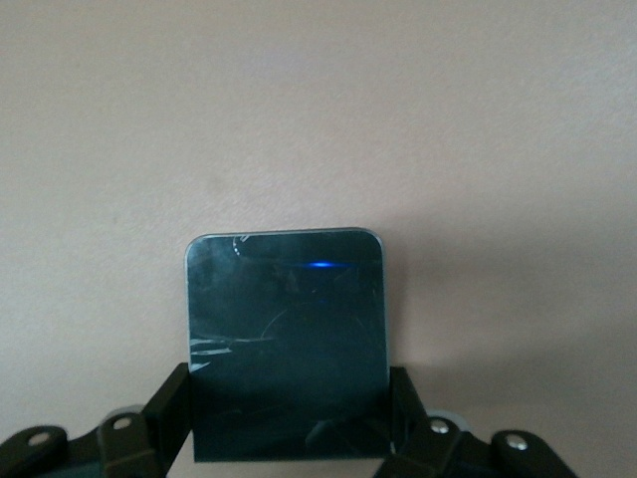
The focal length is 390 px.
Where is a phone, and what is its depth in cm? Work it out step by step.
Position in the image: (289, 328)
Edge pixels: (190, 349), (386, 341)
Size in pixels = √((386 − 190)² + (349 − 341)²) = 196 px
Real size ≈ 7.1 cm
Distance from the camera = focal length × real size ÷ size in pixels = 390 × 7.1 ÷ 196 = 14.1 cm
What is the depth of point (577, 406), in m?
0.144
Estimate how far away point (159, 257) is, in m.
0.166
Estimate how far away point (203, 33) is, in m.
0.165
